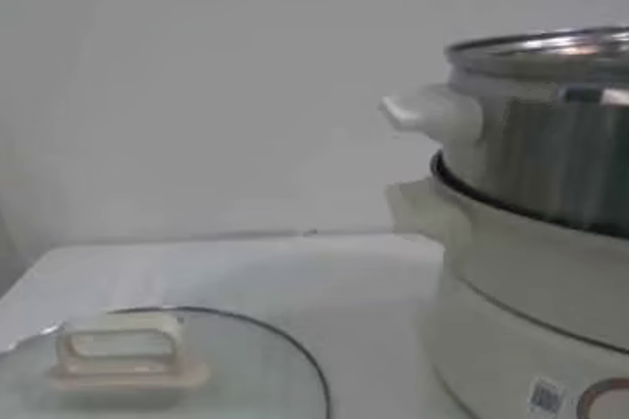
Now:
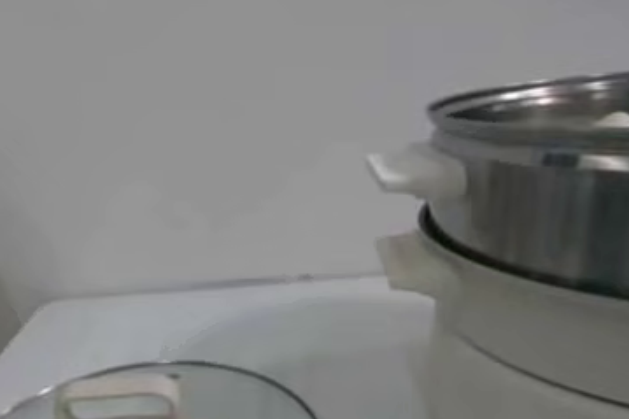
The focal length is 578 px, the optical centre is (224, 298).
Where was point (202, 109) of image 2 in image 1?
[214, 54]
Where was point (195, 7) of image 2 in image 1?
out of view
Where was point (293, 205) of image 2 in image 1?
[303, 158]
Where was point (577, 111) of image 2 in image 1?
[601, 62]
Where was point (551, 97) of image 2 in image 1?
[576, 46]
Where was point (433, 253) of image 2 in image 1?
[445, 198]
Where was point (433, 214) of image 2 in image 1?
[446, 162]
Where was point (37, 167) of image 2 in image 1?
[45, 109]
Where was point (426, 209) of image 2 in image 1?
[439, 157]
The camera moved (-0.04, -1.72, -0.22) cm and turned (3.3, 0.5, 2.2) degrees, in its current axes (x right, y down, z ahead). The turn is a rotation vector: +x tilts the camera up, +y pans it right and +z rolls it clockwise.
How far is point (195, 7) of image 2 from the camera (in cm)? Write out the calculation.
In image 1: out of view, so can't triangulate
Depth ≈ 58.3 cm
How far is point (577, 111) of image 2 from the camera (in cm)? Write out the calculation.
In image 1: (601, 62)
Lens distortion: small
With the camera's turn undone = (601, 62) rotated by (-3.3, -0.5, -2.2) degrees = (577, 87)
Disparity in y = 87 − 111 = -24 px
Pixels from centre = 87 − 298 = -211 px
Depth = (focal length × move down − pixels from centre × move ahead) / disparity = (578 × (-1.72) − (-211) × (-0.22)) / (-24) = (-994.16 − 46.42) / (-24) = -1040.58 / (-24) = 43.4 cm
